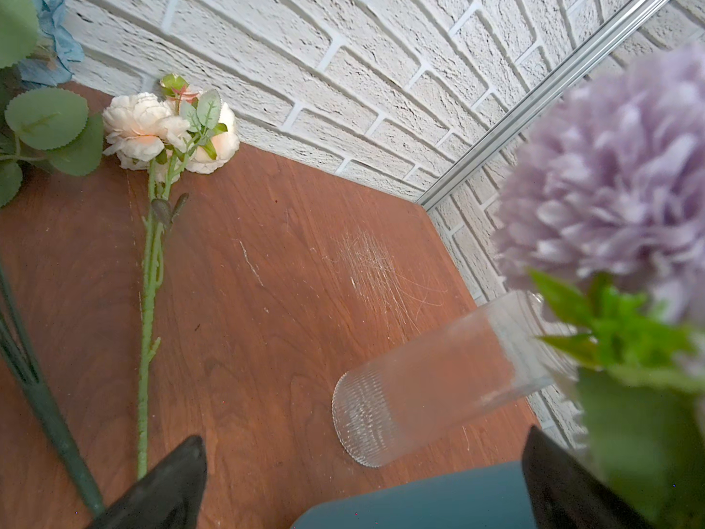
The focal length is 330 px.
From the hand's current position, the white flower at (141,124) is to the left.
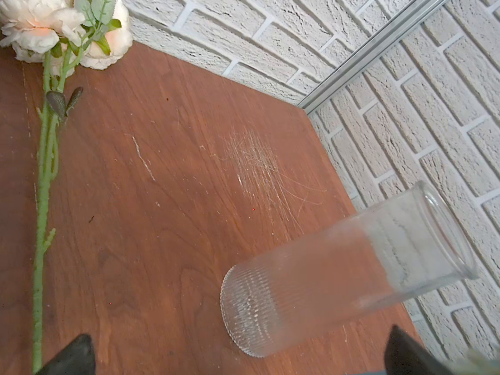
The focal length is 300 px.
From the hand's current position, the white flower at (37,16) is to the left.
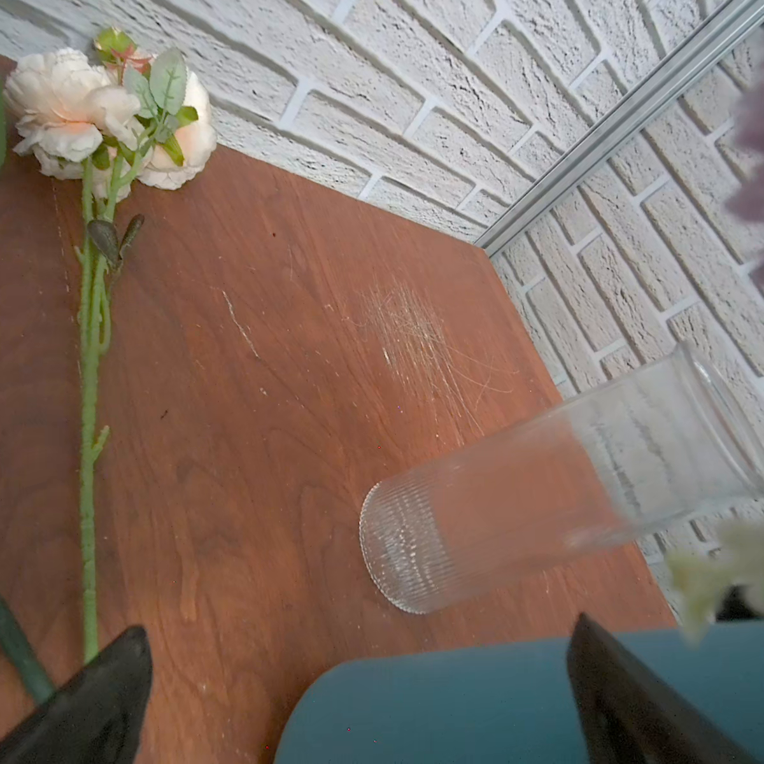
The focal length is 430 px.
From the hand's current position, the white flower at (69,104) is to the left.
